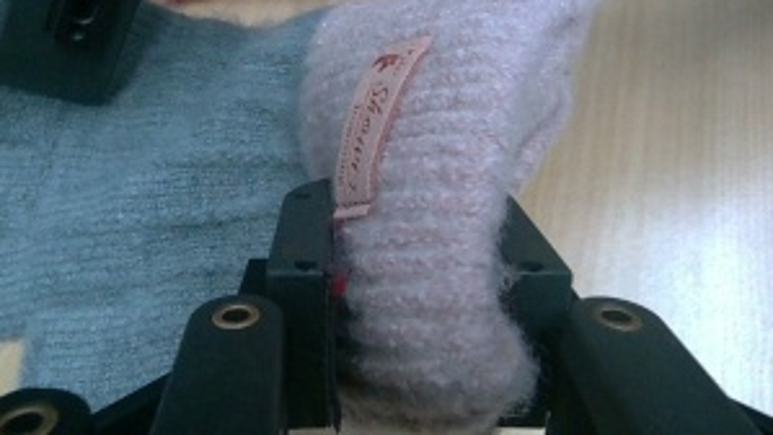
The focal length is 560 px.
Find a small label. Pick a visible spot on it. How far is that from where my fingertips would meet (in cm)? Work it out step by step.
Where the fingertips would meet: at (389, 247), depth: about 11.4 cm
Small label: at (373, 112), depth: about 9.0 cm
Forward = object depth - fingertip depth = 9.0 - 11.4 = -2.4 cm
Right of the fingertips: about -0.4 cm
Down from the fingertips: about -2.3 cm
Straight-line distance = sqrt(forward^2 + right^2 + down^2) = sqrt((-2.4)^2 + (-0.4)^2 + (-2.3)^2) = 3.3 cm
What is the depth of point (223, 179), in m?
0.112
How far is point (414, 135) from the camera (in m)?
0.085
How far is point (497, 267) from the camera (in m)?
0.077
